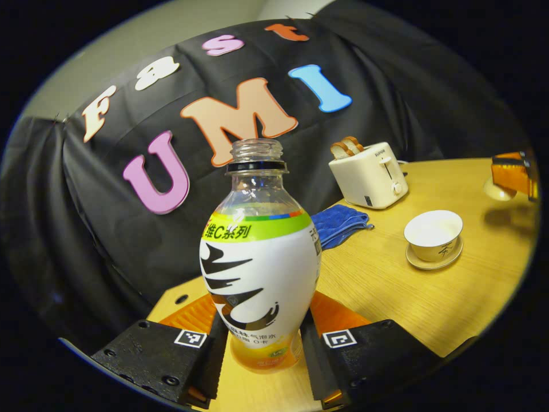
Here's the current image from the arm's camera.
Let me know the depth of the spot at pixel [134, 234].
Answer:
Around 0.603 m.
nearer the camera? the spot at pixel [361, 131] or the spot at pixel [224, 322]
Answer:
The spot at pixel [224, 322].
How far do you reckon the spot at pixel [361, 131] is from the spot at pixel [224, 322]?
Answer:
Around 0.817 m.
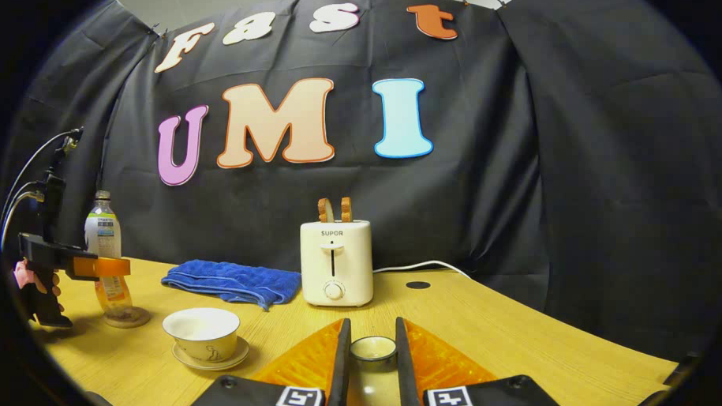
Let me know the depth of the folded blue towel seen at [230, 280].
Answer:
Around 0.472 m.
nearer the camera? the cream toaster seen at [337, 262] or the small round teacup lid seen at [373, 363]
Answer:
The small round teacup lid.
How far do you reckon the cream toaster seen at [337, 262] is from the cream porcelain teacup seen at [203, 332]?
Answer:
Around 0.260 m.
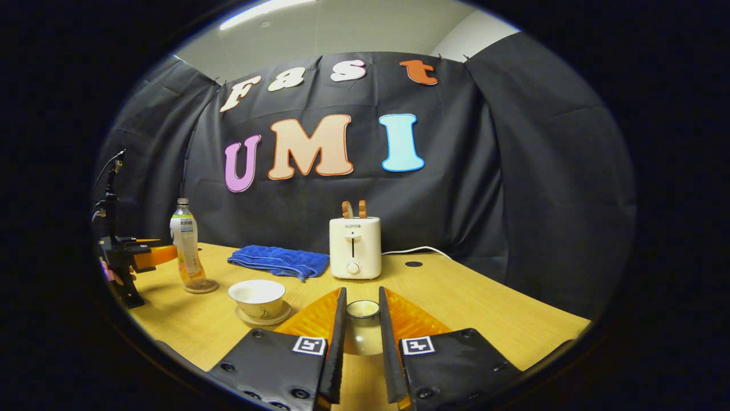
Let me know the depth of the spot at pixel [411, 220].
Answer:
Around 0.696 m.
nearer the camera? the teacup lid seen at [363, 322] or the spot at pixel [341, 270]
Answer:
The teacup lid seen at [363, 322].
How far do you reckon the teacup lid seen at [363, 322] is from the wooden table seen at [485, 308]?
Answer:
Around 0.263 m.
